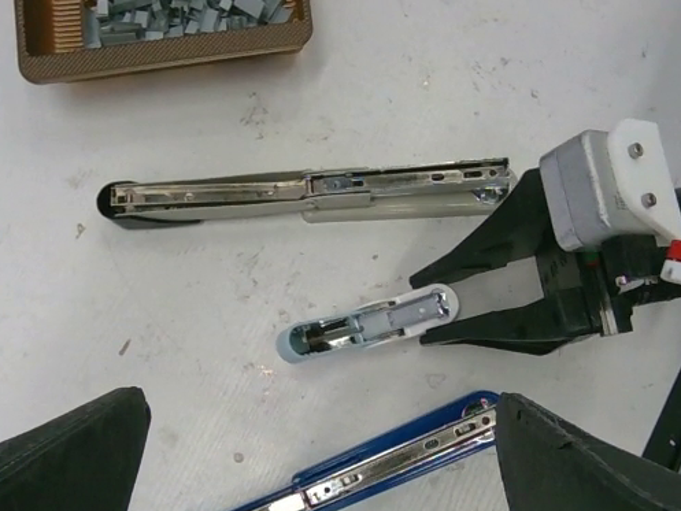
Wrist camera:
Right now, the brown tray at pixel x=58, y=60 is 36 centimeters from the gripper tips.
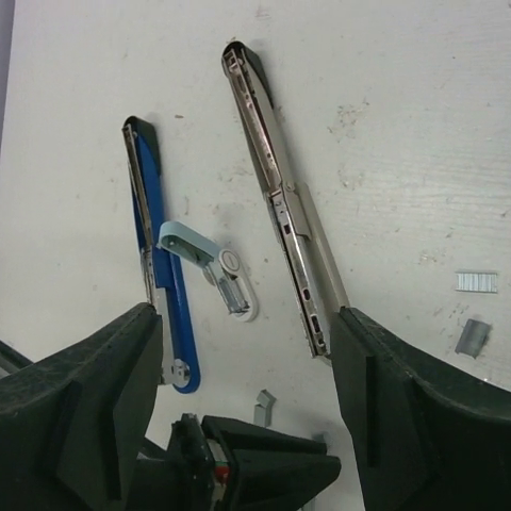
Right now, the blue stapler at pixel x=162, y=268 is 33 centimeters from the gripper tips.
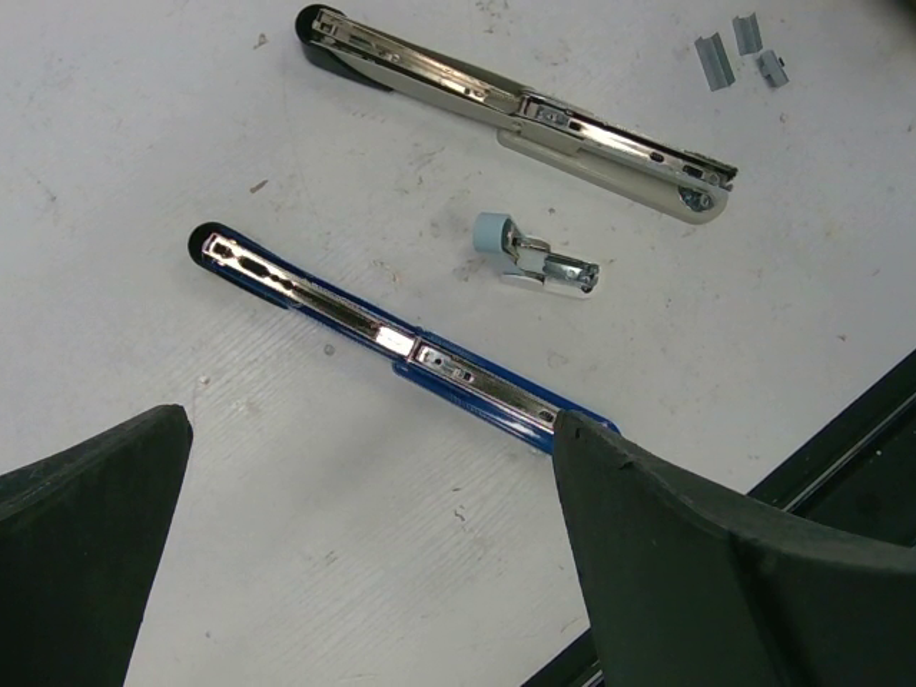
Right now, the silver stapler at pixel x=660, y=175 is 32 centimeters from the gripper tips.
